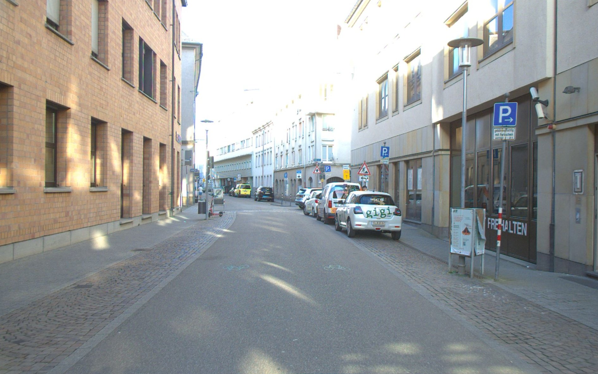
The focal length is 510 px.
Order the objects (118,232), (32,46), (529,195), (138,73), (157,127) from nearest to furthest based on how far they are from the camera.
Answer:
1. (32,46)
2. (529,195)
3. (118,232)
4. (138,73)
5. (157,127)

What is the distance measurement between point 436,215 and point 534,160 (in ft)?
22.6

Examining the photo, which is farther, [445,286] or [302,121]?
[302,121]

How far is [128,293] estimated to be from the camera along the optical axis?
7633mm

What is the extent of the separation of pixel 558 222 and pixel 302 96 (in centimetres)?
4194

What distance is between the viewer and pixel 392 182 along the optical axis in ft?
83.0

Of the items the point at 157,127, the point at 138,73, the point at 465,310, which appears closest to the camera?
the point at 465,310

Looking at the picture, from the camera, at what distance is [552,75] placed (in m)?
11.2

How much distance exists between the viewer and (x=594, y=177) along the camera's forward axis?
31.9ft

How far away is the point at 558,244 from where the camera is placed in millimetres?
10838

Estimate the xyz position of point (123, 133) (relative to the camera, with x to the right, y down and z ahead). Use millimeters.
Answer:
(-6714, -1939, 19641)

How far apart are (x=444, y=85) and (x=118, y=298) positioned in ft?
46.5

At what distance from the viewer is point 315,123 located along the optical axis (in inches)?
1823

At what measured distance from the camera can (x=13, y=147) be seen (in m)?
10.7

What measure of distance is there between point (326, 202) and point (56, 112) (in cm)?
1247

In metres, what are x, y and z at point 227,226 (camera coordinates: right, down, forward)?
(-2.83, 1.52, 20.42)

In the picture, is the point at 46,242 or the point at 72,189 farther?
the point at 72,189

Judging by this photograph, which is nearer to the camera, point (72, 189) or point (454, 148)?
point (72, 189)

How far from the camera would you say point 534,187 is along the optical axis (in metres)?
12.8

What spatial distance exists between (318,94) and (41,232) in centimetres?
3555

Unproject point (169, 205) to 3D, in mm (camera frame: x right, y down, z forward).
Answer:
(-6637, 906, 26344)

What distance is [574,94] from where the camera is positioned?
10302 mm

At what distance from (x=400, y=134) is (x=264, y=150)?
51505 mm
